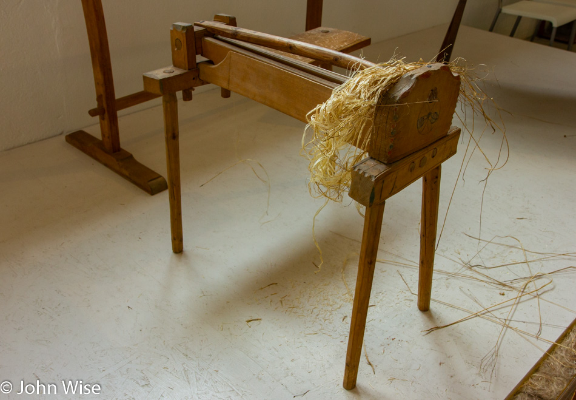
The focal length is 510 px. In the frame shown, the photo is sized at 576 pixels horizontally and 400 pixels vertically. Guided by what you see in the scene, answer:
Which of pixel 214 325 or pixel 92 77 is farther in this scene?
pixel 92 77

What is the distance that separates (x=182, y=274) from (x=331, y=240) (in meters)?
0.59

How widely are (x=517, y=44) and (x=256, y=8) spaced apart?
2435mm

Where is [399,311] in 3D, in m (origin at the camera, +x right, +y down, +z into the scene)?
(0.37, 0.37, 1.69)

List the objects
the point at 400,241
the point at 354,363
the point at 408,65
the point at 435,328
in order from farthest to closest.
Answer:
the point at 400,241 > the point at 435,328 > the point at 354,363 > the point at 408,65

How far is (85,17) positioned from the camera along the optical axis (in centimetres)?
216

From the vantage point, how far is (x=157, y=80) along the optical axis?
5.07 ft

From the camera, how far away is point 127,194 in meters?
2.22

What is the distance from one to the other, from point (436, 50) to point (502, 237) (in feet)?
8.21

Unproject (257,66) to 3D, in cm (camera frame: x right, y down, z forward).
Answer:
(-8, -37, 140)

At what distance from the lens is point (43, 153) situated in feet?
8.14

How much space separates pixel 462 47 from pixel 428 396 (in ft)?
11.5

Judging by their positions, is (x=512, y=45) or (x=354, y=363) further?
(x=512, y=45)

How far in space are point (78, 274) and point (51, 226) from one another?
13.3 inches

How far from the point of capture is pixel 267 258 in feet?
6.19

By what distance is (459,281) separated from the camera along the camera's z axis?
1819 mm

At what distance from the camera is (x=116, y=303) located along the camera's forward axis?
65.4 inches

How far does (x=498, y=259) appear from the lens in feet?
6.31

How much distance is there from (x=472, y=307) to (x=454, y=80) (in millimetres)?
856

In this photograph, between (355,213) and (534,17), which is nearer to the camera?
(355,213)

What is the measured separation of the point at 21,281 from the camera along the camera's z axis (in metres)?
1.73

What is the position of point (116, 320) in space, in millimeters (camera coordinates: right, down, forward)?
(-540, 379, 1598)

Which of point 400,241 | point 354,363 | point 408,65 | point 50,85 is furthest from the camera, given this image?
point 50,85
